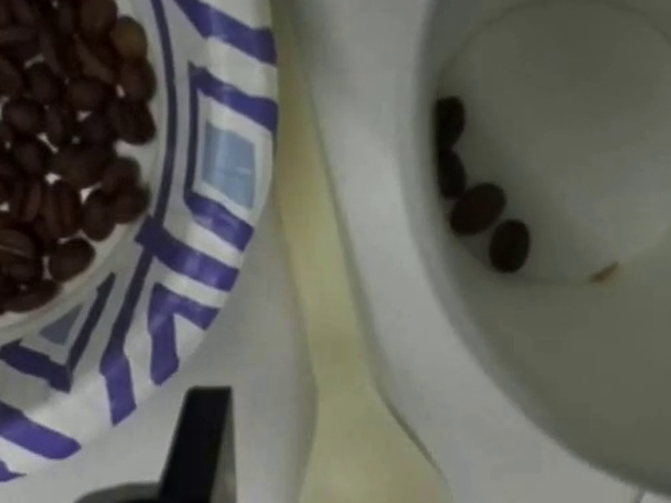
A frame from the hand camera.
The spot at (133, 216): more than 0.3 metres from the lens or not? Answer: No
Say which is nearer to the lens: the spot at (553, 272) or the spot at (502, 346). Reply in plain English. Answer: The spot at (502, 346), by the look of it.
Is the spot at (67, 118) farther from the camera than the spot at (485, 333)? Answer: Yes
